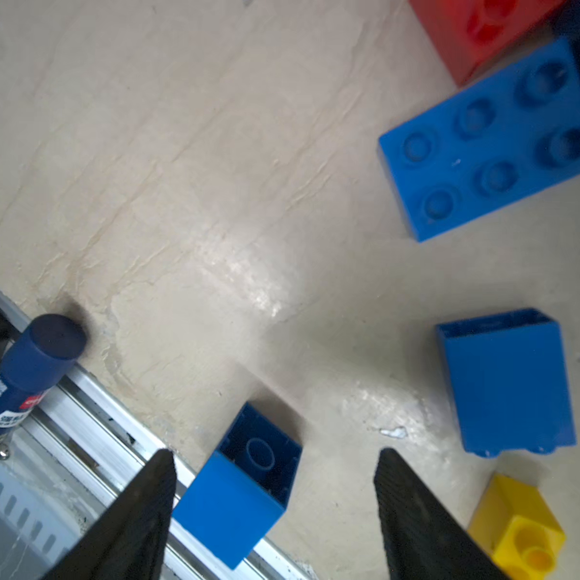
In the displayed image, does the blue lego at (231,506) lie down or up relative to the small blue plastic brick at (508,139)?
Down
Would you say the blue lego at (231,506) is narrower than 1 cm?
No
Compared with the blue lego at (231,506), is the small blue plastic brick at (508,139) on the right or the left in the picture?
Right
